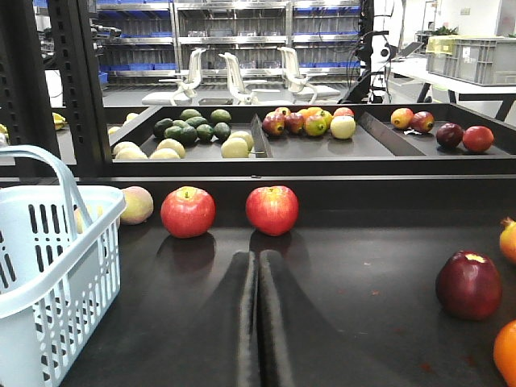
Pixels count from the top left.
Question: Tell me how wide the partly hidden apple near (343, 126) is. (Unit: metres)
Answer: 0.082 m

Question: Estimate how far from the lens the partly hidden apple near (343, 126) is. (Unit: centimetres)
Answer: 131.8 cm

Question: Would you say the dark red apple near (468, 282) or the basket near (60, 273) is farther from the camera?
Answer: the dark red apple

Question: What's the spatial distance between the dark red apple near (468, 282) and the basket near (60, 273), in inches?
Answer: 18.1 in

